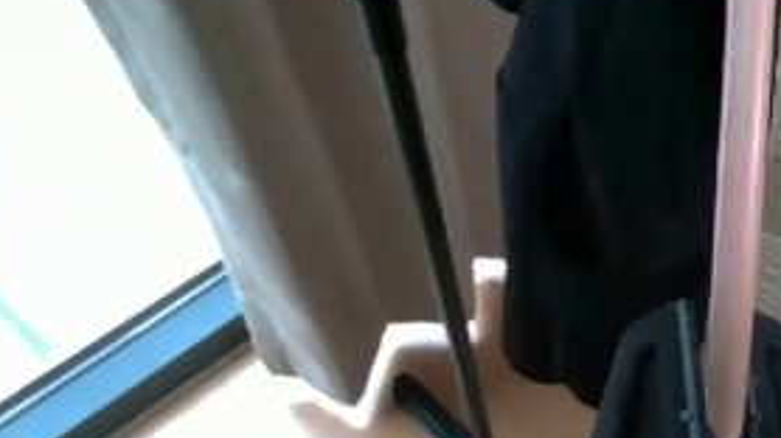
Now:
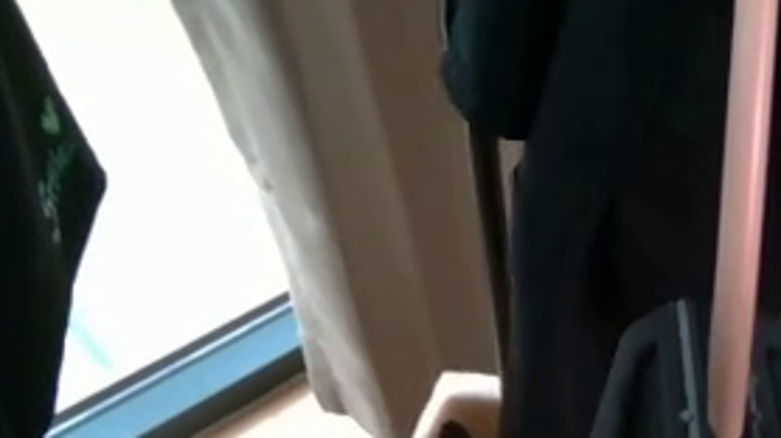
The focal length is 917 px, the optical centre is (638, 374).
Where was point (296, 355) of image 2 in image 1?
[239, 319]
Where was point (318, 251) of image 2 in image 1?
[247, 210]
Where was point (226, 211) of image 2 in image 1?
[150, 182]
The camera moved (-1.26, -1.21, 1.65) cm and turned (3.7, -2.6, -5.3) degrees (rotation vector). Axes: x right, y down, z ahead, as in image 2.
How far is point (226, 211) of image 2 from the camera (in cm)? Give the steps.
Match in image 1: (150, 182)
Lens distortion: small
Without the rotation = (150, 182) rotated by (-3.7, 2.6, 5.3) degrees = (224, 206)
Disparity in y = 206 - 211 = -5 px, too small to triangulate
Depth by eye: about 136.8 cm
